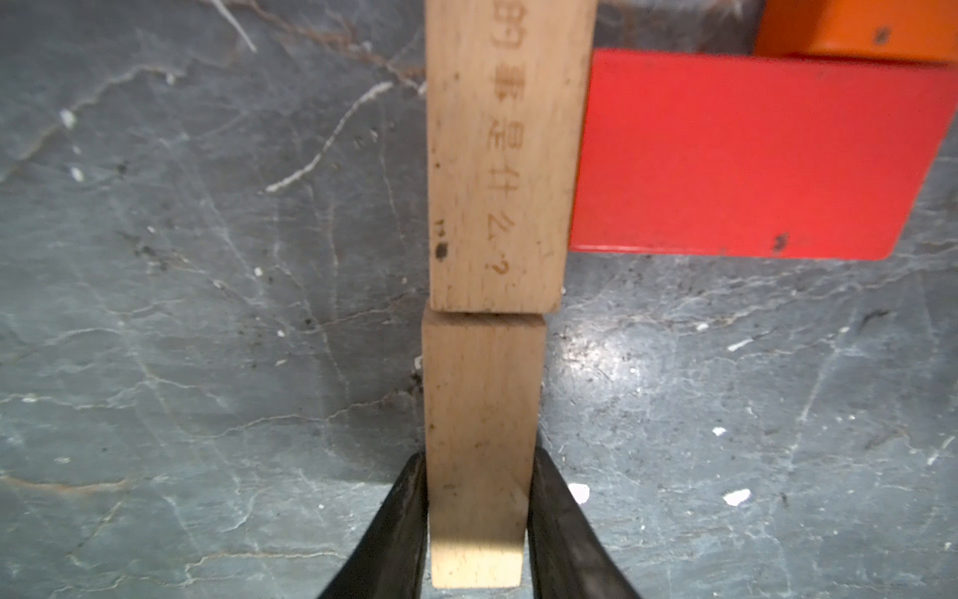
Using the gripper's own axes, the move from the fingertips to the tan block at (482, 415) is 0.1 cm right, 3.2 cm up and 0.9 cm back.
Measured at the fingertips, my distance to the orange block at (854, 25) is 11.2 cm.
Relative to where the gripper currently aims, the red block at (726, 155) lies 4.0 cm right and 8.1 cm up.
